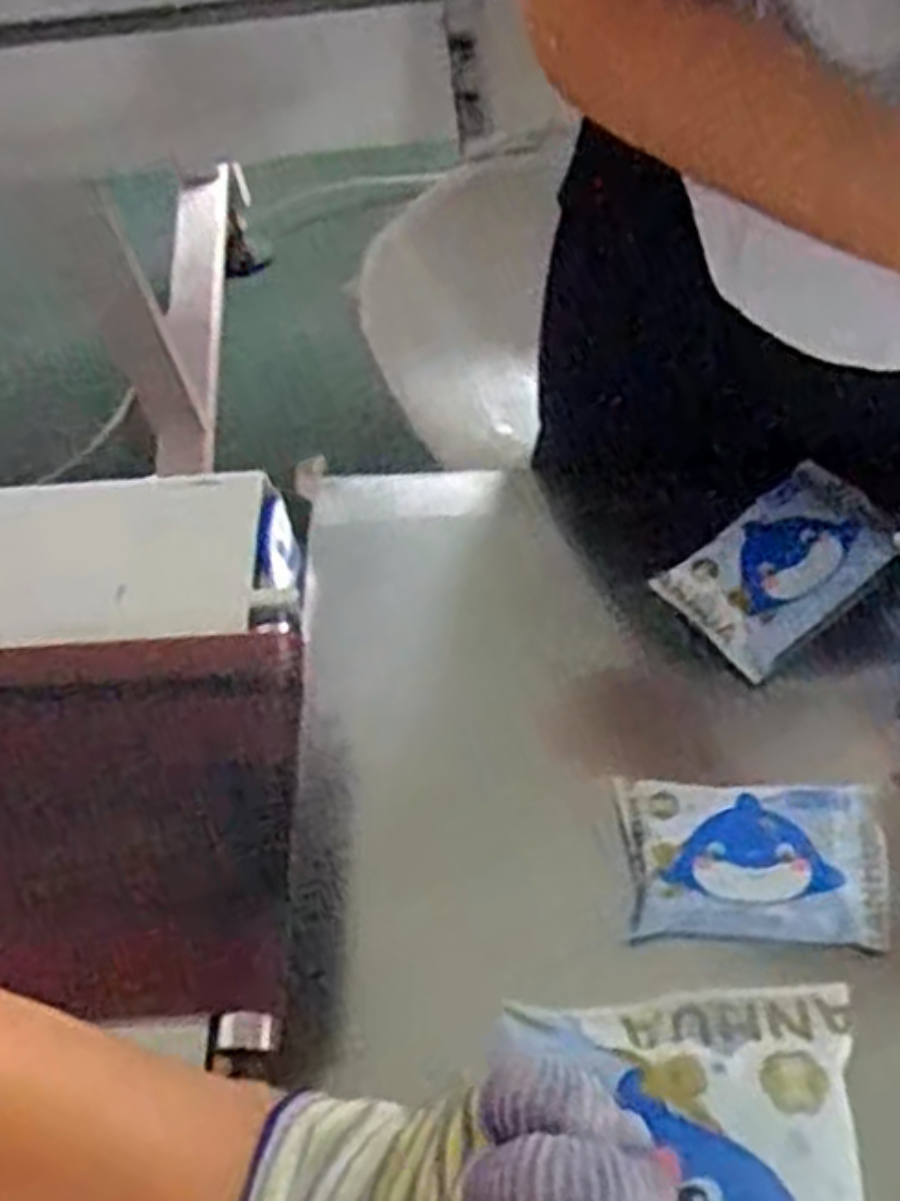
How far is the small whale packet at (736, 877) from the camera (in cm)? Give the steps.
Edges: (630, 863), (889, 868)
Actual span ≈ 13.7 cm
Apparent span = √((889 - 630)² + (868 - 863)²) = 259 px
Focal length ≈ 1260 px
Distance from the camera = focal length × actual span / apparent span = 1260 × 13.7 / 259 = 66.6 cm
